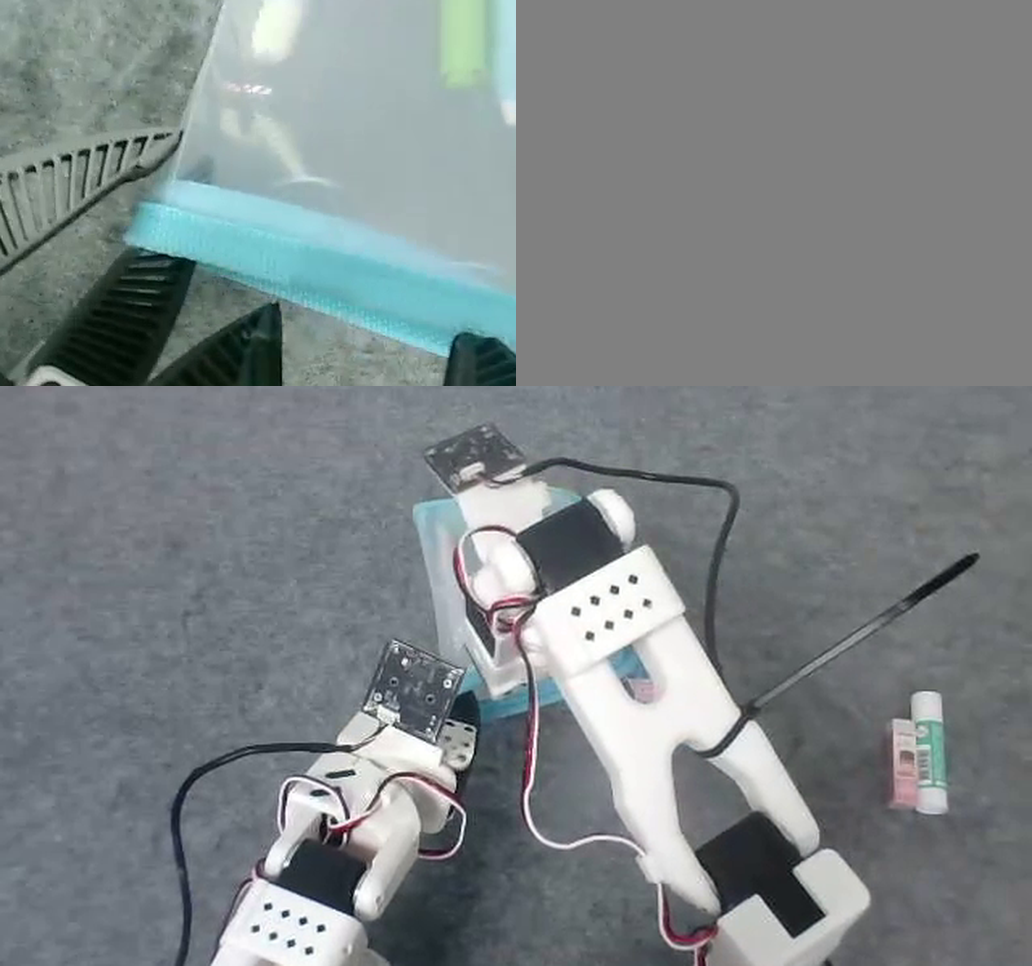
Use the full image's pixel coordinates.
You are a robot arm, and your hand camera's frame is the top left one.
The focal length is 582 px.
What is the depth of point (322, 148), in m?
0.224
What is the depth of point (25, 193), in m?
0.149
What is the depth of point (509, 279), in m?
0.229
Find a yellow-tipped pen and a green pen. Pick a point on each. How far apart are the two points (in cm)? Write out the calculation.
Yellow-tipped pen: pixel (282, 8), depth ≈ 21.3 cm
Green pen: pixel (465, 2), depth ≈ 21.7 cm
Gap across the image ≈ 6.7 cm
Depth gap = 21.7 - 21.3 = 0.4 cm
Straight-line distance = sqrt(gap across the image^2 + depth gap^2) = sqrt(6.7^2 + 0.4^2) = 6.7 cm
